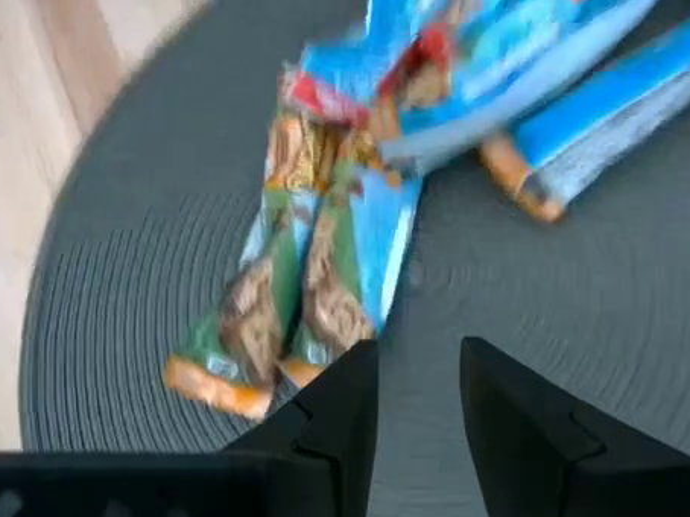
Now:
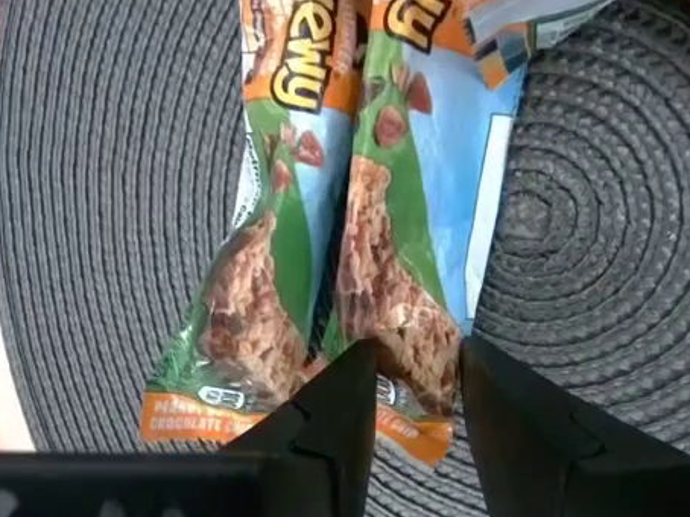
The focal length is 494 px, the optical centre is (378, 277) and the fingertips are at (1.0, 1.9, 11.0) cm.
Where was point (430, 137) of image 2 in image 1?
[361, 209]
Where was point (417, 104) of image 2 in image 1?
[355, 192]
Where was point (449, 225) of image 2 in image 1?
[368, 261]
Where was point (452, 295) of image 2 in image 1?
[368, 298]
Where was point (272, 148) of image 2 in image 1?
[279, 215]
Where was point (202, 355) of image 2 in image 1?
[216, 333]
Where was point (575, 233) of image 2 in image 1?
[438, 281]
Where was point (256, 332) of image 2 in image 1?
[255, 320]
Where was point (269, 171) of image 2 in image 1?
[275, 226]
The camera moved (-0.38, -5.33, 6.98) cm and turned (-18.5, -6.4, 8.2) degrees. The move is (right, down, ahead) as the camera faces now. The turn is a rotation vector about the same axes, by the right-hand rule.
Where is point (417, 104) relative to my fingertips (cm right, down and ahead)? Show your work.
Same point in image 1: (355, 192)
Lens distortion: small
Without the rotation = (355, 192) rotated by (18.5, 6.4, -8.2) degrees = (385, 13)
Disparity in y = 13 - 104 = -91 px
Pixels from centre = 13 - 277 = -264 px
Depth = (focal length * move down - pixels from centre * move ahead) / disparity = (494 * (-5.33) - (-264) * 6.98) / (-91) = (-2633.02 - (-1842.72)) / (-91) = -790.3 / (-91) = 8.7 cm
Right of the camera = (x - centre x) * depth / focal length = (417 - 378) * 8.7 / 494 = 0.7 cm
Down from the camera = (y - centre y) * depth / focal length = (104 - 277) * 8.7 / 494 = -3.0 cm
From the fingertips = (right, down, depth) - fingertips = (0.7, -3.0, 8.7) - (1.0, 1.9, 11.0) = (-0.3, -4.9, -2.3) cm
Between the fingers? no
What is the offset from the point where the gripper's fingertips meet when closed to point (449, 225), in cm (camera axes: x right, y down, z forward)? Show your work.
Same point in image 1: (368, 261)
Lens distortion: small
Without the rotation = (368, 261) rotated by (18.5, 6.4, -8.2) degrees = (410, 91)
Disparity in y = 91 - 225 = -134 px
Pixels from centre = 91 - 277 = -186 px
Depth = (focal length * move down - pixels from centre * move ahead) / disparity = (494 * (-5.33) - (-186) * 6.98) / (-134) = (-2633.02 - (-1298.28)) / (-134) = -1334.74 / (-134) = 10.0 cm
Right of the camera = (x - centre x) * depth / focal length = (449 - 378) * 10.0 / 494 = 1.4 cm
Down from the camera = (y - centre y) * depth / focal length = (225 - 277) * 10.0 / 494 = -1.1 cm
From the fingertips = (right, down, depth) - fingertips = (1.4, -1.1, 10.0) - (1.0, 1.9, 11.0) = (0.4, -3.0, -1.0) cm
Between the fingers? no
